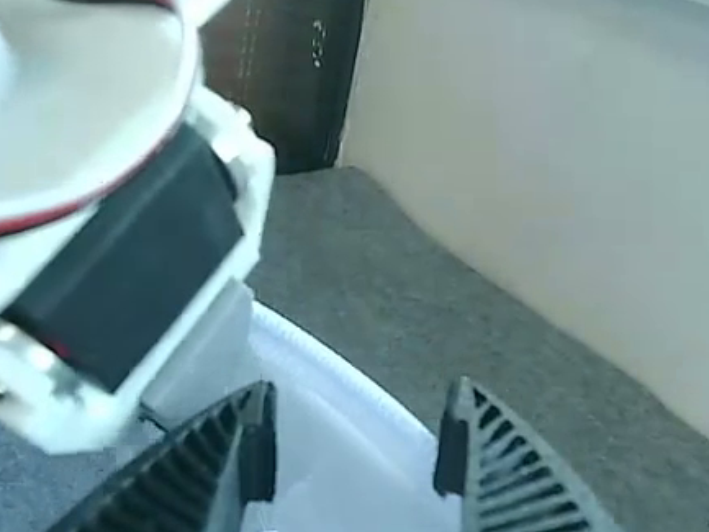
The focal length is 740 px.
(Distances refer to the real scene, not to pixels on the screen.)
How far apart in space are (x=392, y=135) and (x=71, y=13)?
23.55 inches

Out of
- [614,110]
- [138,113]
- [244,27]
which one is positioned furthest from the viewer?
[244,27]

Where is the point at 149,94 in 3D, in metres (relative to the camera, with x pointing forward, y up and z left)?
(0.087, 0.020, 0.024)

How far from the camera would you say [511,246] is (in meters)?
0.58

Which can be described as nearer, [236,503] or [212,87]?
[236,503]

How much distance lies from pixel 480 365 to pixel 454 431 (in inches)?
15.20

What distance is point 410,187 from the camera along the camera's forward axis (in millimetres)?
671

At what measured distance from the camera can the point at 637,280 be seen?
19.58 inches

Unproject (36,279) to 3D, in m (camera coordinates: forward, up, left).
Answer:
(0.088, -0.002, 0.038)

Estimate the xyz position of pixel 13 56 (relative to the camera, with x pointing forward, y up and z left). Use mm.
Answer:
(89, 25, 41)

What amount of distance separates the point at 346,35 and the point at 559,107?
9.88 inches

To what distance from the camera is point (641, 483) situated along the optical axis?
0.42m

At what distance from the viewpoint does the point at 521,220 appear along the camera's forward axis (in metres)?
0.57

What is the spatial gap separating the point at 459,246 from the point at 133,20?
1.806 ft

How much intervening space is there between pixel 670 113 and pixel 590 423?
195mm

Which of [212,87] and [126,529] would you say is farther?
[212,87]

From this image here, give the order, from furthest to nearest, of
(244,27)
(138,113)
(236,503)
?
(244,27), (236,503), (138,113)

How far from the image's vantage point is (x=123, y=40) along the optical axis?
3.54 inches

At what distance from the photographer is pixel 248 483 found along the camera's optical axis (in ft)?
0.38

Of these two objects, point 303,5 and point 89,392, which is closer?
point 89,392

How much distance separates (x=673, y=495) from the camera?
1.377 feet

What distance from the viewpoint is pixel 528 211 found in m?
0.56

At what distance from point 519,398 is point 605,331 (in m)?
0.10
